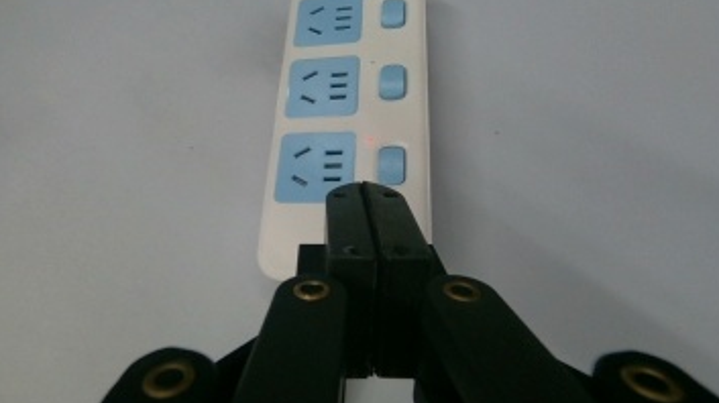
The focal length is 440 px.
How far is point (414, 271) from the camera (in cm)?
7.3
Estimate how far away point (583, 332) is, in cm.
16.8
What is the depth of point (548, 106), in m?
0.211
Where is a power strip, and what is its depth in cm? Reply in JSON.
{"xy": [353, 108], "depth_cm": 20.0}
